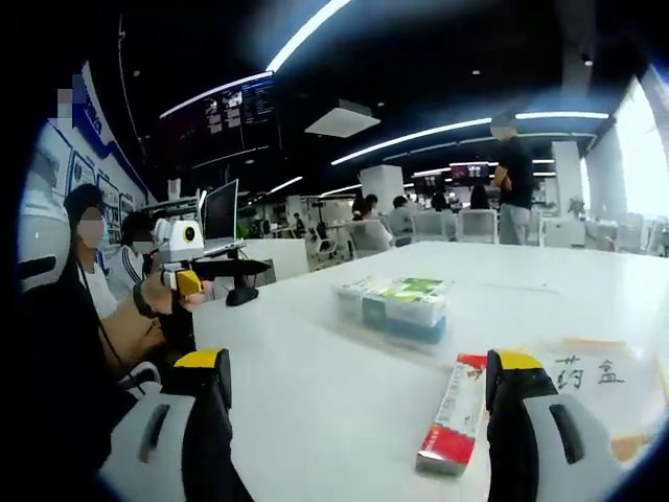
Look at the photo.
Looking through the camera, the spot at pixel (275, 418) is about 173 mm away.
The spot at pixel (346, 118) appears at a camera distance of 2943 mm.
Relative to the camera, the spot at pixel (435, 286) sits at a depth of 352 mm.
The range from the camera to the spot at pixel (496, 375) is 72 mm.
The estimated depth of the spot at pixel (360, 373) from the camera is 248 mm.
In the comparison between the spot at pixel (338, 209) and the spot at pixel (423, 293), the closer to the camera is the spot at pixel (423, 293).
